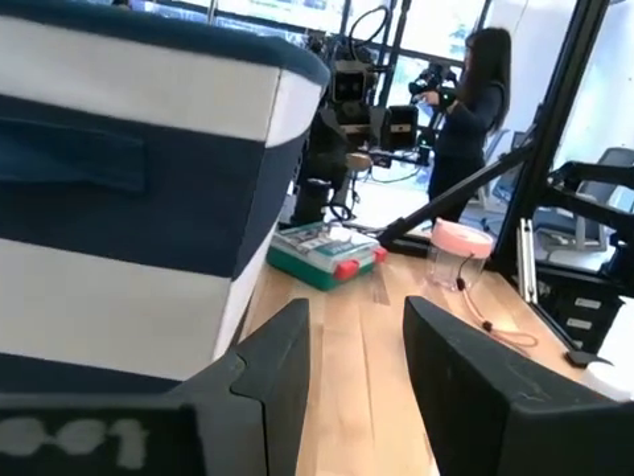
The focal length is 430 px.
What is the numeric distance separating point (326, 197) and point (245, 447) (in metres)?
0.72

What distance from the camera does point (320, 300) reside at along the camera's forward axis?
22.02 inches

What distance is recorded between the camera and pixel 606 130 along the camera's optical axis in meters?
3.67

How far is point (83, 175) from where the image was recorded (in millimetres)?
186

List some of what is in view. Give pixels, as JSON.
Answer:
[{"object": "person", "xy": [472, 107]}]

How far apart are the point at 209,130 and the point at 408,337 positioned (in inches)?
4.90

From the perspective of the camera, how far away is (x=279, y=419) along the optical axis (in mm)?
62

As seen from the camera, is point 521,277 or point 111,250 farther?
point 521,277

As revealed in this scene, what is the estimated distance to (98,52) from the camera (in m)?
0.17

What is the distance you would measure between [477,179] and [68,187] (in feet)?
2.31

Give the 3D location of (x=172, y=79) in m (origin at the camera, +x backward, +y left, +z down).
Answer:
(-0.172, 0.058, -0.063)

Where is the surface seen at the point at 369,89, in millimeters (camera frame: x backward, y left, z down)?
(-595, -73, -207)

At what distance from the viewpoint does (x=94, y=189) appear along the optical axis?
193mm

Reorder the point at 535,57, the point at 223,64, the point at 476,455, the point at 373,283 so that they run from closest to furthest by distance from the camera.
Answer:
the point at 476,455 → the point at 223,64 → the point at 373,283 → the point at 535,57

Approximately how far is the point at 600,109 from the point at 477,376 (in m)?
4.49

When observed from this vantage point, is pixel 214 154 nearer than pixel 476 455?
No

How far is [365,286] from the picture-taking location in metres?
0.63

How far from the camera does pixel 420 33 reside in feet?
10.67
